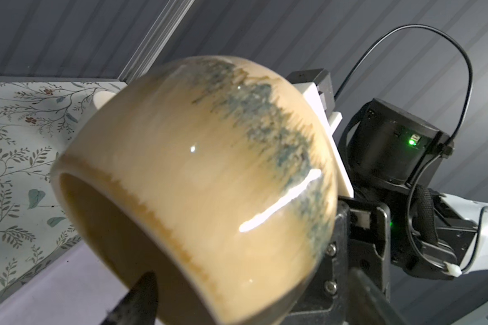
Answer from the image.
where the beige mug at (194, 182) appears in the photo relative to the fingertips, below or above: above
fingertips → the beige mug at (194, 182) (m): 0.046
